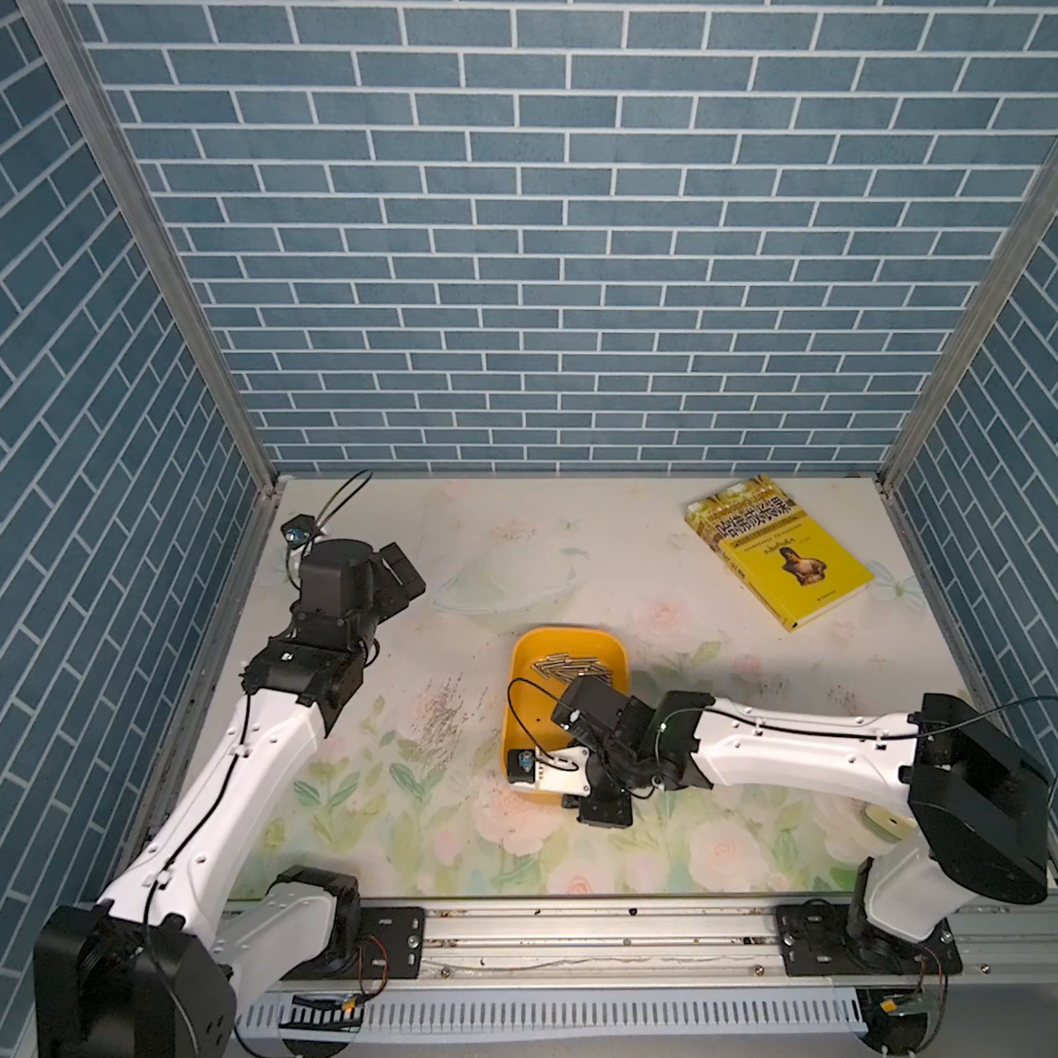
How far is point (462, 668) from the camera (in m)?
0.97
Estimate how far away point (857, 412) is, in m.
1.18
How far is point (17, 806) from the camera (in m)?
0.69
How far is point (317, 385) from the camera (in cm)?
111.8
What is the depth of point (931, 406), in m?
1.13
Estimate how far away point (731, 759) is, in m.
0.55
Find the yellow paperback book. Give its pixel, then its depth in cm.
(802, 574), 105.4 cm
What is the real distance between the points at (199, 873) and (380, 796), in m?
0.46
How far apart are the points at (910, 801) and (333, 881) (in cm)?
54.3
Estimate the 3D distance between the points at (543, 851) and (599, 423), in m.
0.70
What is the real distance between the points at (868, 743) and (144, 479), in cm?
92.1
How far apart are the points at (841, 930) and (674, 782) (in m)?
0.35
